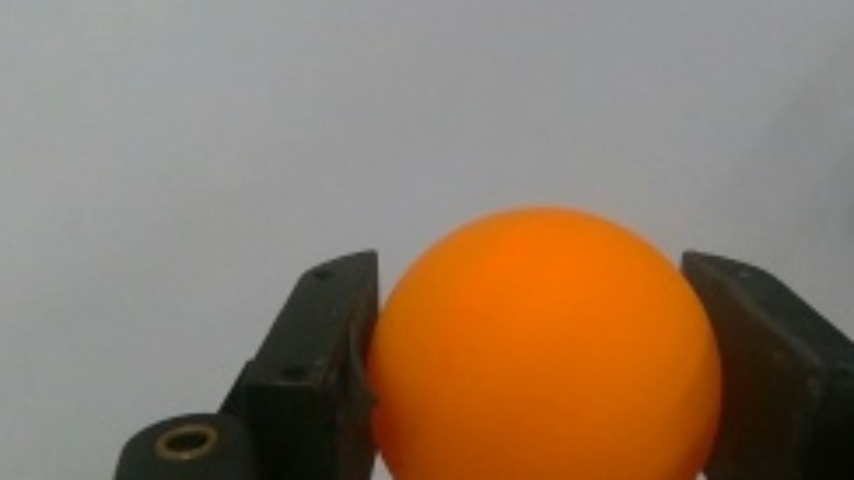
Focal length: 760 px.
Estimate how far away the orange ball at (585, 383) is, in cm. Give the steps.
Physical size ~ 4.0 cm
Edges: (372, 383), (719, 383)
Size in pixels = 719 - 372 = 347 px
Distance from the camera = focal length * physical size / size in pixels = 760 * 4.0 / 347 = 8.8 cm
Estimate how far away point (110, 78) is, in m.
0.303
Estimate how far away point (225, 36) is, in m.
0.321
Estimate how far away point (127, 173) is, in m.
0.277
